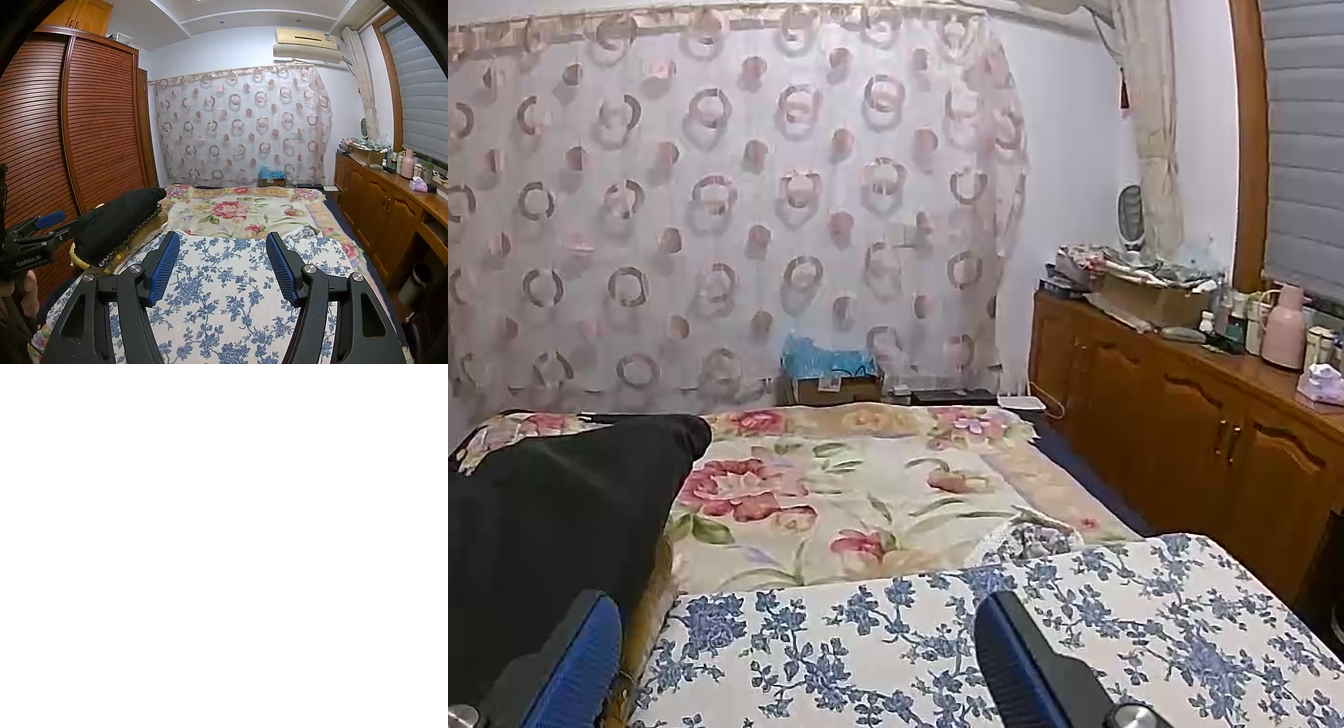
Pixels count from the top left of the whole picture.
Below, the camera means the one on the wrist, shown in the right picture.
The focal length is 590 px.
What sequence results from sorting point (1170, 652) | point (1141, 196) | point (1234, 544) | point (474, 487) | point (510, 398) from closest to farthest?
point (474, 487)
point (1170, 652)
point (1234, 544)
point (510, 398)
point (1141, 196)

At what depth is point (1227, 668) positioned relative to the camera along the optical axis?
13.64 inches

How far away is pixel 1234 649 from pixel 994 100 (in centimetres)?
201.7

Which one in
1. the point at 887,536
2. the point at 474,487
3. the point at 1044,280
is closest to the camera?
the point at 474,487

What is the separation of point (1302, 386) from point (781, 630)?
139.3 centimetres

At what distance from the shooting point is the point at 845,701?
1.031ft

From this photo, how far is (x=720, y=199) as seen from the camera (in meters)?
1.86

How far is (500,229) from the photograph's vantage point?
1647 mm

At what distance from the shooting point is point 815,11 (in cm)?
176.7

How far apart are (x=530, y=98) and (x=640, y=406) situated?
117.7 cm

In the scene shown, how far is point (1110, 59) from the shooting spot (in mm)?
2095

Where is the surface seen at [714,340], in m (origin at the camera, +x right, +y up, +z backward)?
(-0.617, 0.088, -1.965)

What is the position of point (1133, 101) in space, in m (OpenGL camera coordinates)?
(0.902, 0.986, -1.924)

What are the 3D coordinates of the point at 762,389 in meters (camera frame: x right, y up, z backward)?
(-0.470, -0.086, -2.048)

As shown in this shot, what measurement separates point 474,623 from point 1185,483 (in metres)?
1.62

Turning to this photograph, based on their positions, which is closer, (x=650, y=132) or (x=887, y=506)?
(x=887, y=506)

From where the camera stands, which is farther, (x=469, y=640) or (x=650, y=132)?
(x=650, y=132)

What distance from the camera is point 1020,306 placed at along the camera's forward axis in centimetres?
224.7

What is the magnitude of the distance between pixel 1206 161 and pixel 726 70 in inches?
64.70

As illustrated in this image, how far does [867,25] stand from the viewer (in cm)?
182.6

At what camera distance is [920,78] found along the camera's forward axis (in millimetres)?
1922

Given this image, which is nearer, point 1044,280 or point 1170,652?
point 1170,652

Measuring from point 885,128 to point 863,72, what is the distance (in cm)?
21.3
